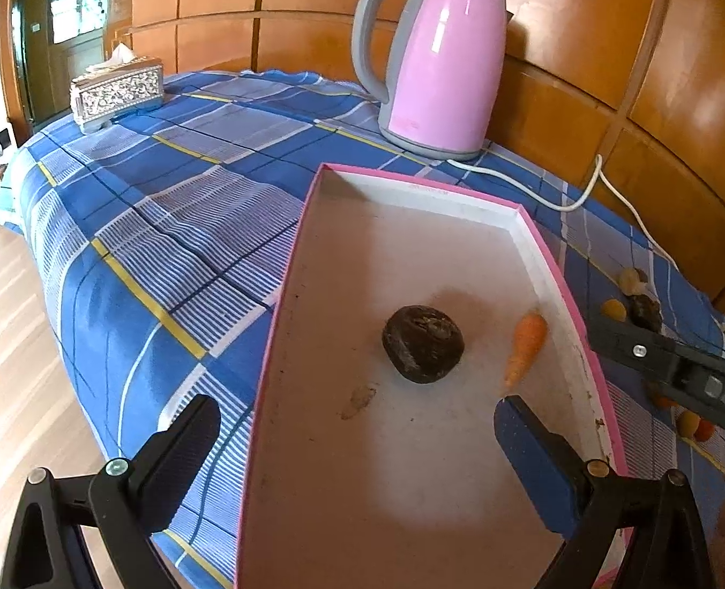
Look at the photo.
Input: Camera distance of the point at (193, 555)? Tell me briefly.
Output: Around 12.1 centimeters.
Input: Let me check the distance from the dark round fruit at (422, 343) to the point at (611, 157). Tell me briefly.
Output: 50.8 centimeters or so.
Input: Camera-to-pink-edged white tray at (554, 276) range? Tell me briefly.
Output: Roughly 21.8 centimeters.
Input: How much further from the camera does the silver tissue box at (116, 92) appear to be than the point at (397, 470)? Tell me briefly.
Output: Looks like 21.3 centimeters.
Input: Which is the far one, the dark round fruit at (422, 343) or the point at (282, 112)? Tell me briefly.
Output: The point at (282, 112) lies farther out.
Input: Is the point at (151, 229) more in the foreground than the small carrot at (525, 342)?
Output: no
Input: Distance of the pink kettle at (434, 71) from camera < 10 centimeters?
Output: no
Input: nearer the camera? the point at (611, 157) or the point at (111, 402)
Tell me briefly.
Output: The point at (111, 402).
